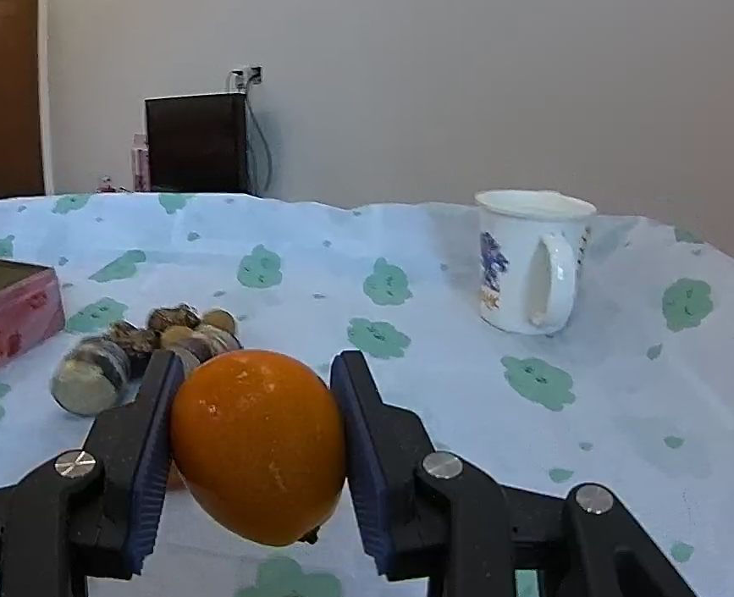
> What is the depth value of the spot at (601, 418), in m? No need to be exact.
0.28
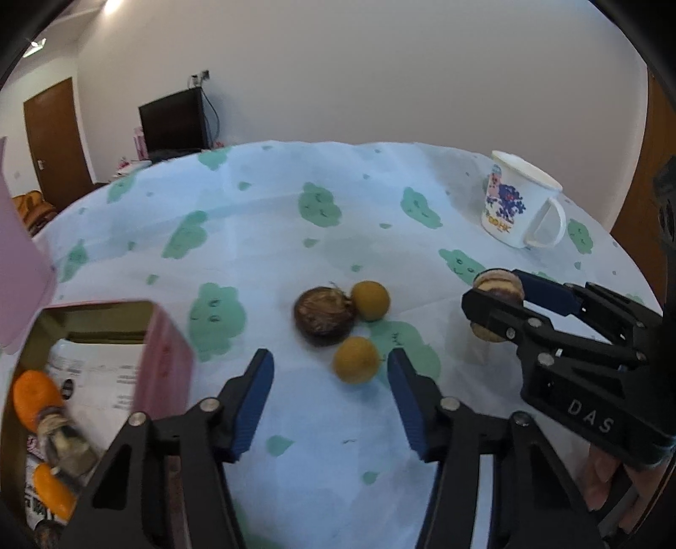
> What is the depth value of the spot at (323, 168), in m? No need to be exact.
0.28
